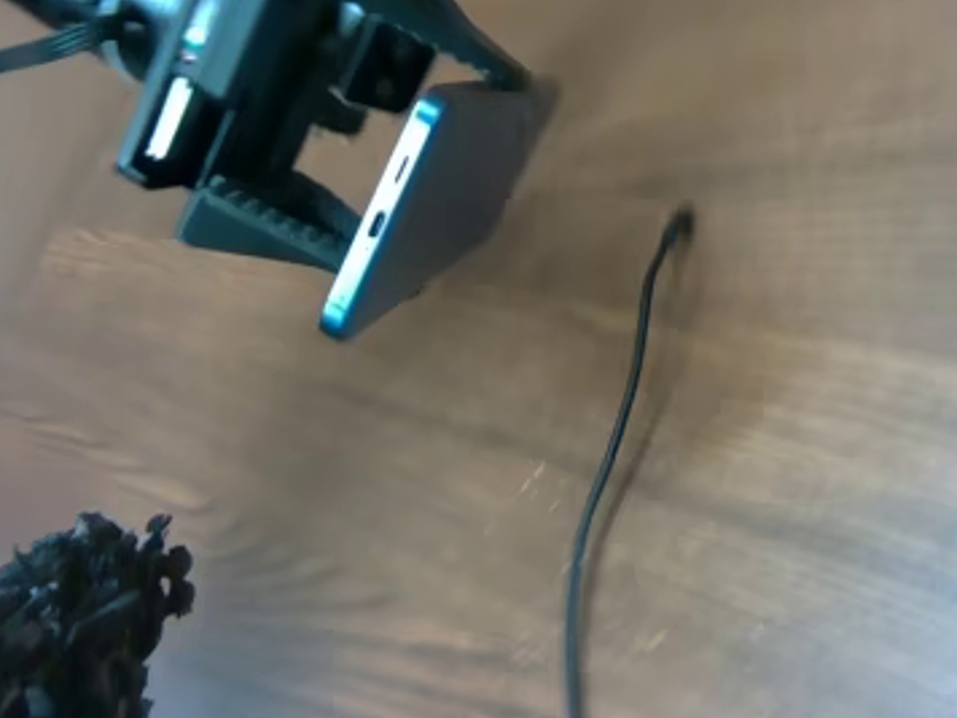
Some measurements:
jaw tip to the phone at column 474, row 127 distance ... 17.5 cm.
